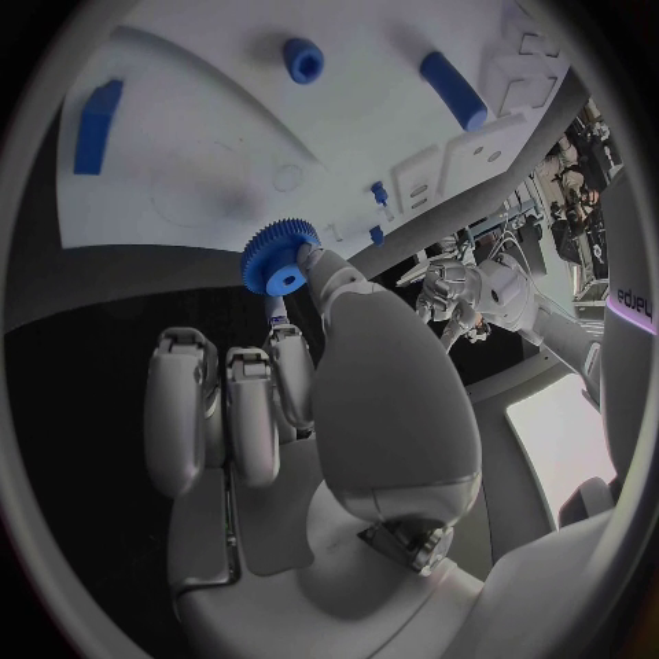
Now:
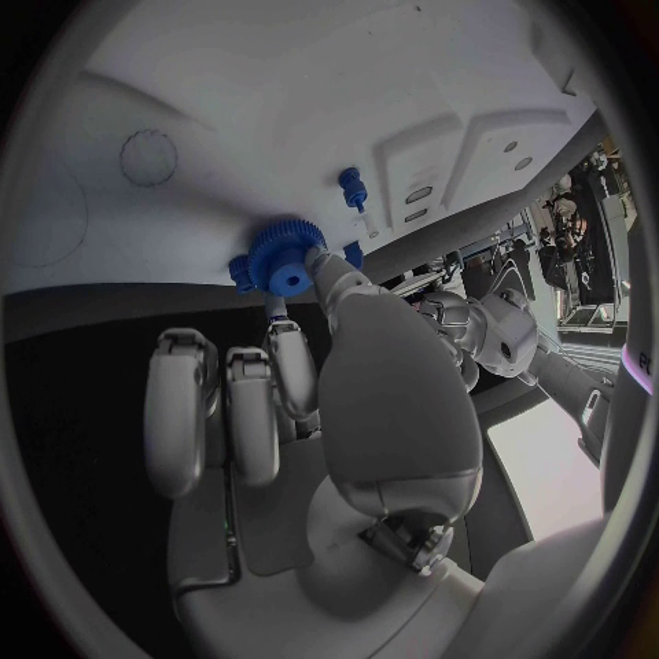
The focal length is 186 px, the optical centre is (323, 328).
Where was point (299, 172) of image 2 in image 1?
[351, 186]
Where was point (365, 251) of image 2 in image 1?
[385, 232]
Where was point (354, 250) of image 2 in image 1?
[377, 232]
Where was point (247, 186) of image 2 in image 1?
[324, 194]
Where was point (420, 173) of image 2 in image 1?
[418, 179]
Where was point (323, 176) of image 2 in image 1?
[361, 187]
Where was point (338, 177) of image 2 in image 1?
[371, 187]
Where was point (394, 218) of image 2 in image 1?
[404, 207]
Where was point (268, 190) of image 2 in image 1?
[334, 196]
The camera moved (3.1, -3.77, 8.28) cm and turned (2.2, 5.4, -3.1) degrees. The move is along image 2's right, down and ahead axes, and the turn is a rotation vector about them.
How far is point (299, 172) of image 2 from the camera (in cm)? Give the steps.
In image 1: (351, 186)
Lens distortion: too large to triangulate
Depth by eye ~ 8.6 cm
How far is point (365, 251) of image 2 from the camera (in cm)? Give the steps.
In image 1: (385, 232)
Lens distortion: too large to triangulate
Depth by eye ~ 23.8 cm
